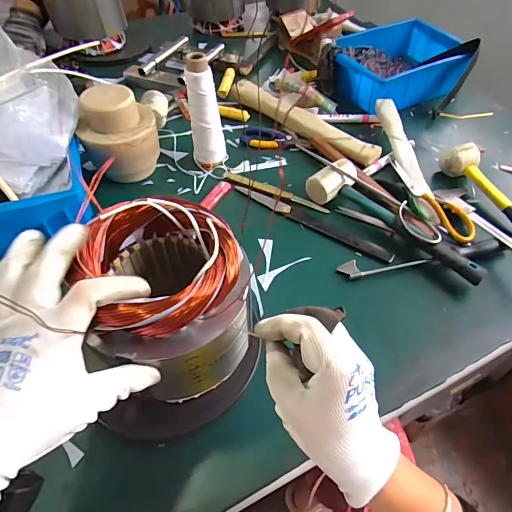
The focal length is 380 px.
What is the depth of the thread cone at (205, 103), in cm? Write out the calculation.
Endpoints: (193, 52), (212, 168)
True span ≈ 18.3 cm
Span in pixels = √((212 - 193)² + (168 - 52)²) = 118 px
Distance = focal length × true span / span in pixels = 380 × 18.3 / 118 = 58.9 cm
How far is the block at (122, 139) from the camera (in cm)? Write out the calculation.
Endpoints: (117, 84), (117, 182)
True span ≈ 14.9 cm
Span in pixels = 182 - 84 = 98 px
Distance = focal length × true span / span in pixels = 380 × 14.9 / 98 = 57.8 cm
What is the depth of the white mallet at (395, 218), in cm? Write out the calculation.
Endpoints: (307, 152), (482, 277)
True span ≈ 30.9 cm
Span in pixels = √((482 - 307)² + (277 - 152)²) = 215 px
Distance = focal length × true span / span in pixels = 380 × 30.9 / 215 = 54.6 cm
